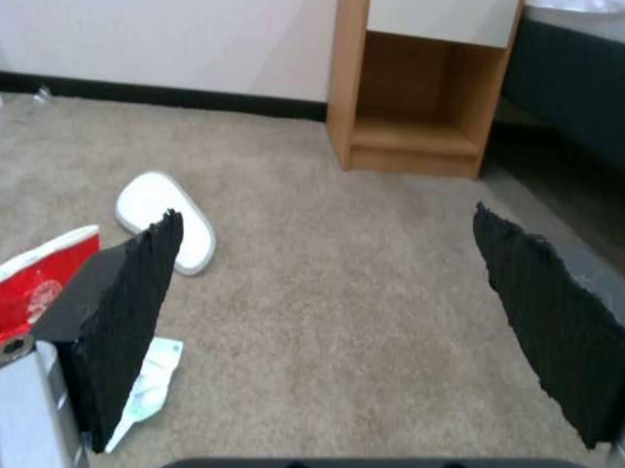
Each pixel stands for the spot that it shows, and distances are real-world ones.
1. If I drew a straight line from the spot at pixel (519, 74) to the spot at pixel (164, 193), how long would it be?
About 87.6 cm.
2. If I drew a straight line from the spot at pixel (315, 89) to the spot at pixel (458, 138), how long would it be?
About 46.7 cm.
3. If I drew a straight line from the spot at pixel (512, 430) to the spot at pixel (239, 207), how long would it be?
About 57.0 cm.
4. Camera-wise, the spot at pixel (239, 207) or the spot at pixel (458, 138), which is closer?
The spot at pixel (239, 207).
